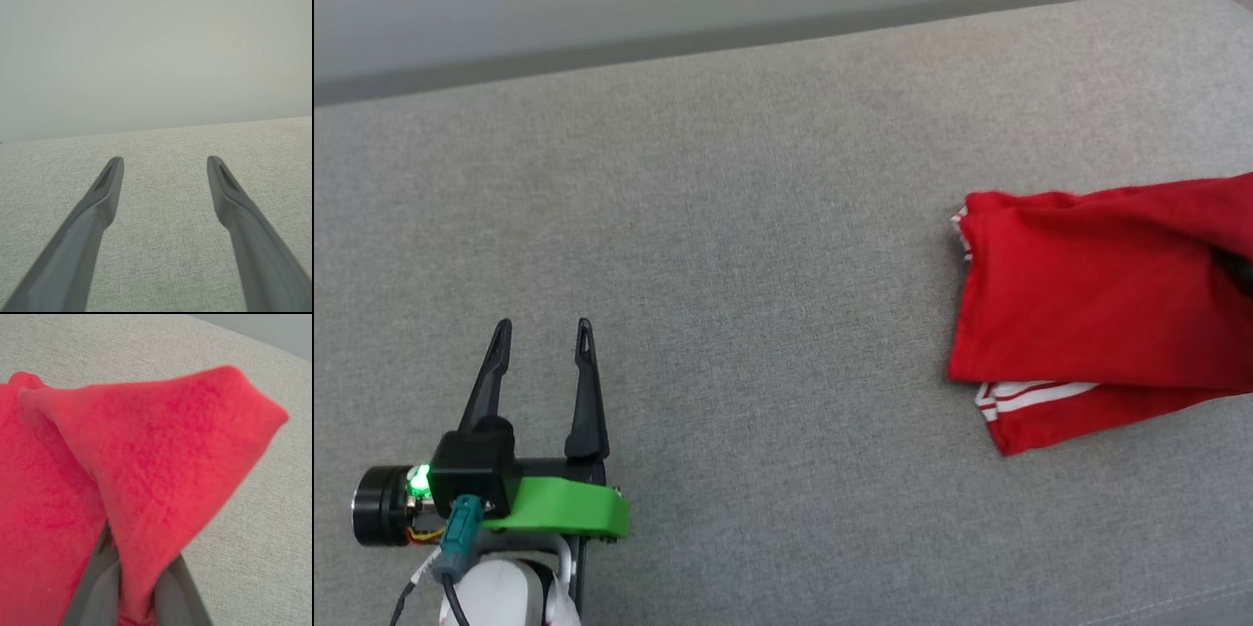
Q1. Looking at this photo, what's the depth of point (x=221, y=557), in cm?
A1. About 23.8 centimeters

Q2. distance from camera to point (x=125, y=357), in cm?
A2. About 29.5 centimeters

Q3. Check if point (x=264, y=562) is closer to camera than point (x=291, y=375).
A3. Yes

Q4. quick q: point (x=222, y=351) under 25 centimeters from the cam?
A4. No

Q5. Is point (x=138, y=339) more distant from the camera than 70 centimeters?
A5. No

